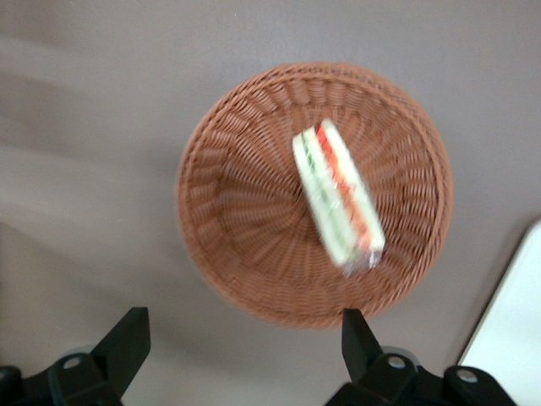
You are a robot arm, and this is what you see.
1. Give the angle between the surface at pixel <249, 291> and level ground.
53 deg.
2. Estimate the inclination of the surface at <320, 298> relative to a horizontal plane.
51 deg.
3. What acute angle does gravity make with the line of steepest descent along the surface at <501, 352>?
89 deg.
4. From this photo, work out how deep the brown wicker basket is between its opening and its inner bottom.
0.05 metres.
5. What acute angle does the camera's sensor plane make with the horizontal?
15 deg.
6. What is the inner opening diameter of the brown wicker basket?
0.27 metres.
